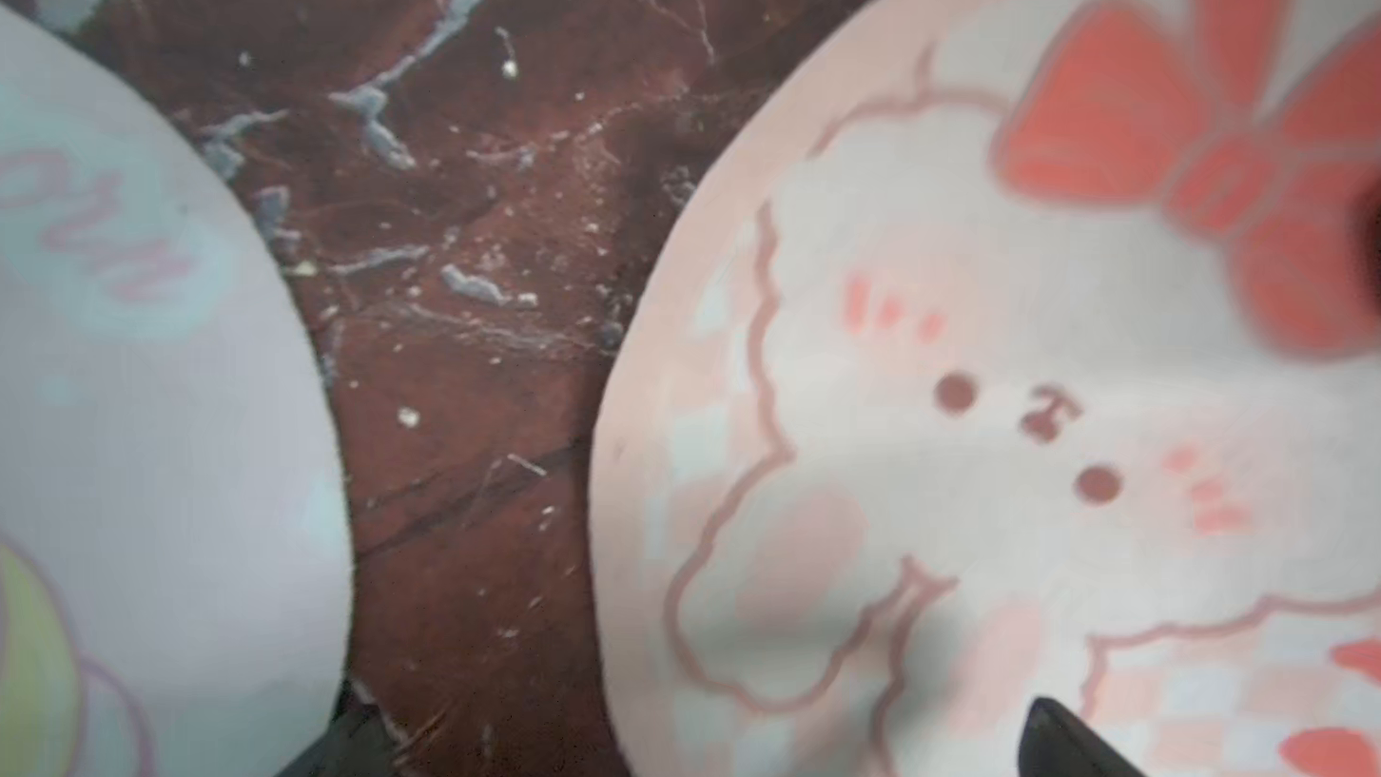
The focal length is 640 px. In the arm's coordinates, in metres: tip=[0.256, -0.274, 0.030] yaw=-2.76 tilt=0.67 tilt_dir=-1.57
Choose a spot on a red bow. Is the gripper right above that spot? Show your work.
Red bow: at (1138, 124)
Going straight down, the gripper lands at: (684, 701)
Offset right in the picture: about 0.045 m
Offset up in the picture: about 0.076 m
Picture right, in the arm's axes = (cos(yaw), sin(yaw)) = (cos(-2.76), sin(-2.76)) = (-0.928, -0.372)
Picture up, in the arm's axes = (-sin(yaw), cos(yaw)) = (0.372, -0.928)
Move = offset right * picture right + offset up * picture up = 0.045 * (-0.928, -0.372) + 0.076 * (0.372, -0.928) = (-0.013, -0.087) m
New position = tip + move = (0.256, -0.274) + (-0.013, -0.087) = (0.243, -0.361) m
Distance to move = sqrt((-0.013)^2 + (-0.087)^2) = 0.088 m
Lined up (within 0.02 m)? 0.088 >= 0.02, so no
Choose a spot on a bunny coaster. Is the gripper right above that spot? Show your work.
Bunny coaster: at (1031, 429)
Going straight down, the gripper lands at: (684, 701)
Offset right in the picture: about 0.048 m
Offset up in the picture: about 0.041 m
Picture right, in the arm's axes = (cos(yaw), sin(yaw)) = (cos(-2.76), sin(-2.76)) = (-0.928, -0.372)
Picture up, in the arm's axes = (-sin(yaw), cos(yaw)) = (0.372, -0.928)
Move = offset right * picture right + offset up * picture up = 0.048 * (-0.928, -0.372) + 0.041 * (0.372, -0.928) = (-0.029, -0.056) m
New position = tip + move = (0.256, -0.274) + (-0.029, -0.056) = (0.227, -0.330) m
Distance to move = sqrt((-0.029)^2 + (-0.056)^2) = 0.063 m
Lined up (within 0.02 m)? 0.063 >= 0.02, so no
